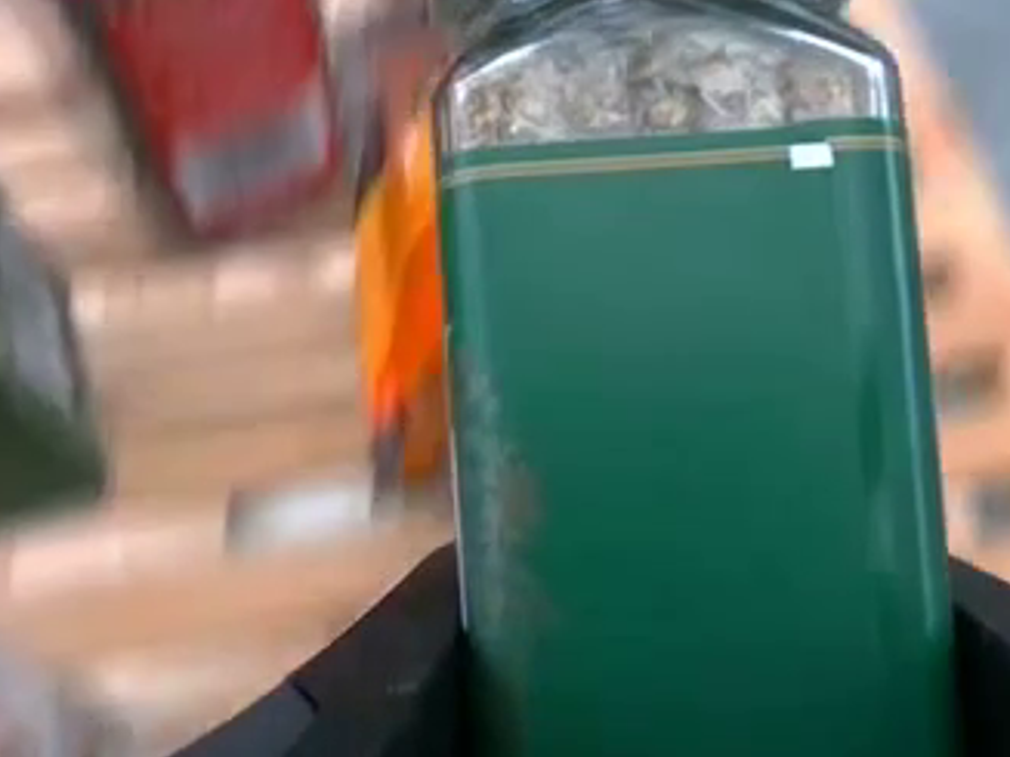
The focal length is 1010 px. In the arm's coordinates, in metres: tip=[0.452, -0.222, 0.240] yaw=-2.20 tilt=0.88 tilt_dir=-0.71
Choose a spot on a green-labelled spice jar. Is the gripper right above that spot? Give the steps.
Green-labelled spice jar: pixel (702, 468)
Spot straight below the gripper: (688, 605)
Error right in the image ≈ -0.004 m
Error up in the image ≈ 0.001 m
Image right, in the arm's axes = (cos(yaw), sin(yaw)) = (cos(-2.20), sin(-2.20)) = (-0.589, -0.808)
Image up, in the arm's axes = (-sin(yaw), cos(yaw)) = (0.808, -0.589)
Move = error right * image right + error up * image up = -0.004 * (-0.589, -0.808) + 0.001 * (0.808, -0.589) = (0.003, 0.003) m
Target = tip + move = (0.452, -0.222) + (0.003, 0.003) = (0.455, -0.219) m
Distance to move = sqrt(0.003^2 + 0.003^2) = 0.004 m
Lined up (within 0.02 m)? 0.004 < 0.02, so yes
